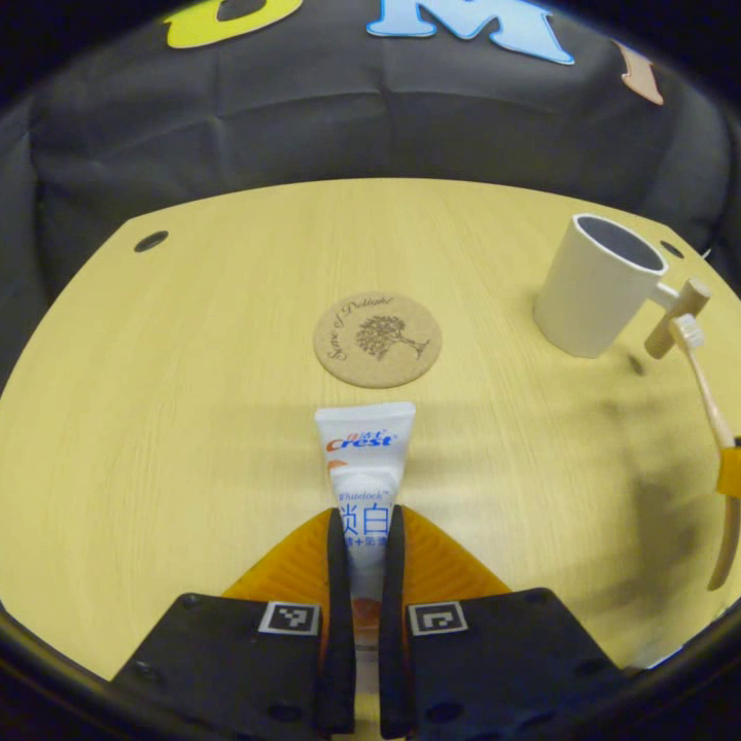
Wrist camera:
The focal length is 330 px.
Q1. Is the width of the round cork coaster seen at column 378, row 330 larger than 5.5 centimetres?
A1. Yes.

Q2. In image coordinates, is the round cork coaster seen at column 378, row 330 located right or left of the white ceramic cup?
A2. Left.

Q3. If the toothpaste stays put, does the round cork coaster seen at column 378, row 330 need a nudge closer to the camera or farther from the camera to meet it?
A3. Closer.

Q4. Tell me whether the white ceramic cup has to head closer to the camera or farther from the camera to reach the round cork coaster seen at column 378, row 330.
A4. Farther.

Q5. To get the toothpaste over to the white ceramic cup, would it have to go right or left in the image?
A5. Right.

